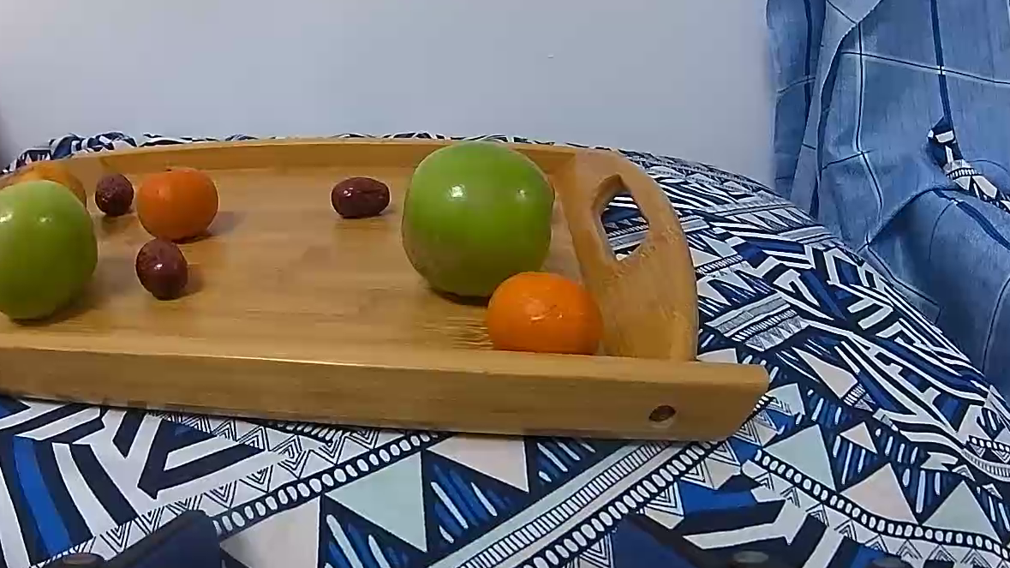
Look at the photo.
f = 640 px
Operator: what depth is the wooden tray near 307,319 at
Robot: 23.2 centimetres
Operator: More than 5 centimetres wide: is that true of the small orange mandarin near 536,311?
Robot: no
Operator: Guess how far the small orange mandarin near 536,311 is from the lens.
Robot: 18.4 centimetres
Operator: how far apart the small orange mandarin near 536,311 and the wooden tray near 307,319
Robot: 8.9 centimetres
